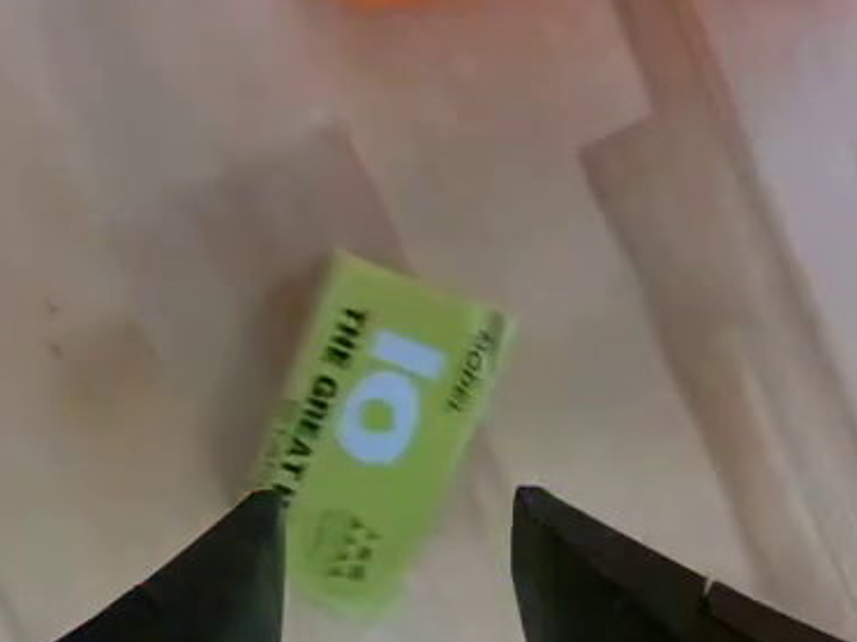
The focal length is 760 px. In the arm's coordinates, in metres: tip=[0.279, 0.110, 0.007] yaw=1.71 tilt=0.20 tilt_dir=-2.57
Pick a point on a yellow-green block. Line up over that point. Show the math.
Yellow-green block: at (382, 463)
Where the gripper would land: (415, 507)
Gap right in the image: about -0.005 m
Gap up in the image: about 0.007 m
Image right, in the arm's axes = (cos(yaw), sin(yaw)) = (cos(1.71), sin(1.71)) = (-0.139, 0.990)
Image up, in the arm's axes = (-sin(yaw), cos(yaw)) = (-0.990, -0.139)
Move = gap right * image right + gap up * image up = -0.005 * (-0.139, 0.990) + 0.007 * (-0.990, -0.139) = (-0.006, -0.006) m
New position = tip + move = (0.279, 0.110) + (-0.006, -0.006) = (0.273, 0.104) m
Distance to move = sqrt((-0.006)^2 + (-0.006)^2) = 0.008 m
Lined up to begin with (within 0.02 m)? 0.008 < 0.02, so yes
